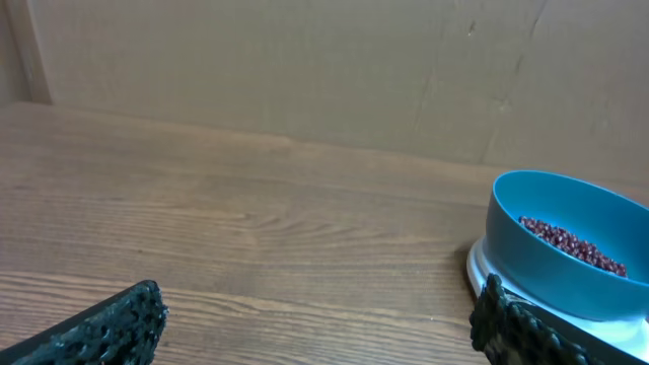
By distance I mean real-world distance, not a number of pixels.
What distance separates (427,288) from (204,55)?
497 millimetres

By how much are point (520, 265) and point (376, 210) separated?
19.4cm

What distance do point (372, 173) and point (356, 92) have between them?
0.153 meters

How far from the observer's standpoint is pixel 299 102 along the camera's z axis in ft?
1.938

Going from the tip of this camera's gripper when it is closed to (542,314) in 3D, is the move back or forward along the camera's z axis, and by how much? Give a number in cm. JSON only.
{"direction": "back", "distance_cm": 2.1}

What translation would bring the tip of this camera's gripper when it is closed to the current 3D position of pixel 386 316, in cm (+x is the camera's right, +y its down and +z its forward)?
(5.7, 8.7, 20.3)

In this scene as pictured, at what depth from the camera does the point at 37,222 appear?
0.337 metres

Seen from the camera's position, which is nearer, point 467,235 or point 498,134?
point 467,235

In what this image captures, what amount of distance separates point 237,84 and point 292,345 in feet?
1.490

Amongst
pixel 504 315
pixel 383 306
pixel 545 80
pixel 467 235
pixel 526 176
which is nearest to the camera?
pixel 504 315

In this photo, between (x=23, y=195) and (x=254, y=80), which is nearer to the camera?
(x=23, y=195)

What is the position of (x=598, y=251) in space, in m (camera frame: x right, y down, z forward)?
(0.286, 0.072, 0.341)

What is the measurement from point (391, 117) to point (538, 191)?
11.44 inches

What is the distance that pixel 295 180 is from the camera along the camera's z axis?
480 mm

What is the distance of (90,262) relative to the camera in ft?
0.995

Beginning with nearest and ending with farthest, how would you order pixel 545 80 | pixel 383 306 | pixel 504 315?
pixel 504 315 → pixel 383 306 → pixel 545 80

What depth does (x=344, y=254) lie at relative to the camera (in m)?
0.360

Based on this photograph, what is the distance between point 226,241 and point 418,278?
207 mm

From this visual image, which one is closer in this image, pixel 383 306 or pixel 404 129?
pixel 383 306

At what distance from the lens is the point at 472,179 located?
56.6 centimetres

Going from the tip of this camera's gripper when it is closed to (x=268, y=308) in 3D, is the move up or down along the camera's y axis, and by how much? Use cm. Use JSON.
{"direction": "down", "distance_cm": 7.6}

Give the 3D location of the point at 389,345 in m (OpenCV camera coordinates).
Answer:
(0.054, 0.135, 0.274)

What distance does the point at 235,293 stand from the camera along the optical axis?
0.297 metres

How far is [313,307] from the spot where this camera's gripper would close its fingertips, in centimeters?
21.5

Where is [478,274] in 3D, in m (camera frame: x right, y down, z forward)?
(0.154, 0.091, 0.330)

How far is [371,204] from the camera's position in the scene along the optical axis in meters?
0.455

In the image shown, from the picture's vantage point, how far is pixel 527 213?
1.241ft
